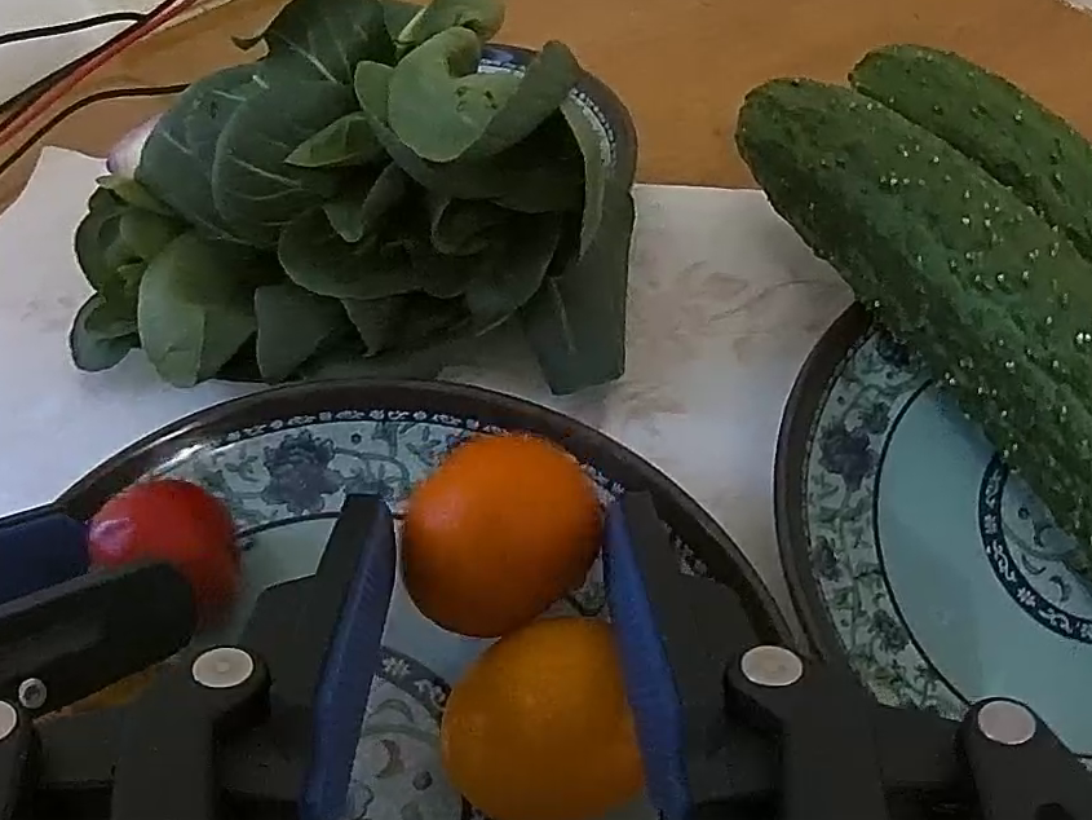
1. Suppose the orange @ column 504, row 527 was accidentally set down in the dark red fruit @ column 167, row 520's spot. To return it, should it go right or left in this view?
right
2. In a horizontally flipped copy of this photo, is the dark red fruit @ column 167, row 520 to the left or right of the orange @ column 504, row 527?
right
